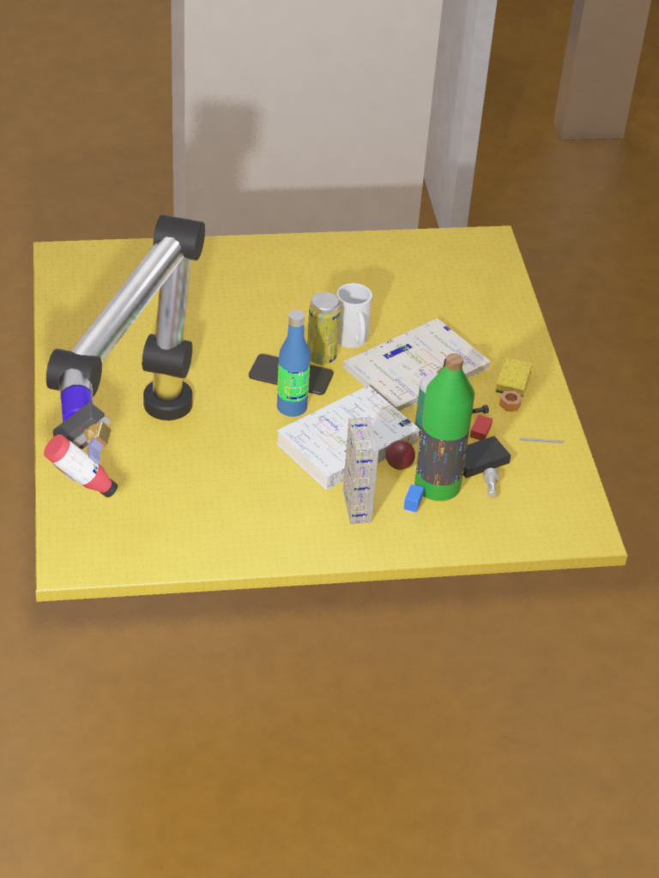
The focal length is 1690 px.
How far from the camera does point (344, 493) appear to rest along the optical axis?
3134 millimetres

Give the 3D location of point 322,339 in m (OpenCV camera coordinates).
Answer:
(-0.015, -0.198, 3.364)

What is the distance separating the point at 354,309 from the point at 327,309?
9.5 cm

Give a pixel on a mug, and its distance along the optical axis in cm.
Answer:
(353, 315), 340.2 cm

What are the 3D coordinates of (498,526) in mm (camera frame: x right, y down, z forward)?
(312, 160, 3108)

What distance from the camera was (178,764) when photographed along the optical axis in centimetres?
371.3

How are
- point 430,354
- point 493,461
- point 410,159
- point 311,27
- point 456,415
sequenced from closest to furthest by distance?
point 456,415 < point 493,461 < point 430,354 < point 311,27 < point 410,159

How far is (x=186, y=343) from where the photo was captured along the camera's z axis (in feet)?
10.467

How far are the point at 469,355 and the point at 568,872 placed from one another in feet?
3.659

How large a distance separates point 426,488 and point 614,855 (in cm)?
101.8

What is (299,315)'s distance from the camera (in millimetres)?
3161

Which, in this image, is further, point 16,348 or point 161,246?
point 16,348

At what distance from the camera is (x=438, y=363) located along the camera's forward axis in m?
3.410

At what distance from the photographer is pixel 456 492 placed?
3154 millimetres

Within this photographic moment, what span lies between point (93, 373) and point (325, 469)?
1.576 ft

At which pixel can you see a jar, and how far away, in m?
(323,327), 3.343 m

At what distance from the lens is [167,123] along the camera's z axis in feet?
18.338

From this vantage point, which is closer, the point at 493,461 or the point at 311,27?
the point at 493,461

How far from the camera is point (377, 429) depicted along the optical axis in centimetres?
323.1
